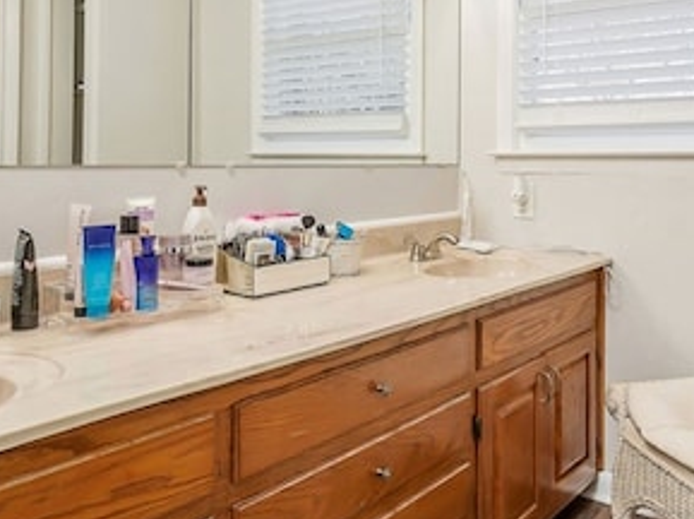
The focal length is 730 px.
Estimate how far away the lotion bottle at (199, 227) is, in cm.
166.1
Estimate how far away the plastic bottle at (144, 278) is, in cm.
146.6
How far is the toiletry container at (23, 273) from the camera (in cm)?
135.4
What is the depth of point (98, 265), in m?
1.392
